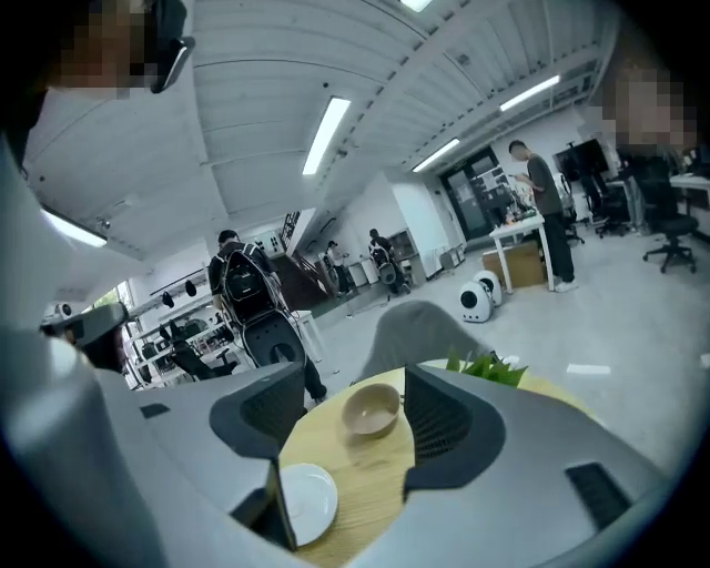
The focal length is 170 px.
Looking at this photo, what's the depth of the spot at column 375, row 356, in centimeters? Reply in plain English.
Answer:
In this image, the depth of the spot at column 375, row 356 is roughly 63.8 cm.
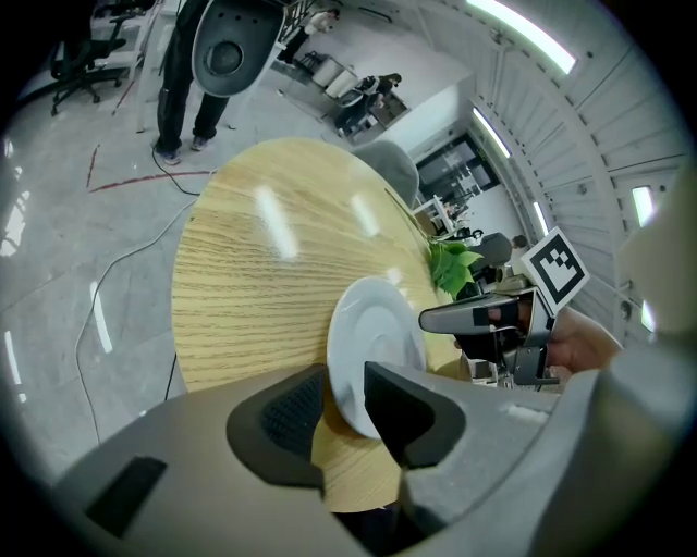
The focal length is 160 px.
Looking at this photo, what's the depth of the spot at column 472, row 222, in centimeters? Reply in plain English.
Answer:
In this image, the depth of the spot at column 472, row 222 is roughly 410.3 cm.
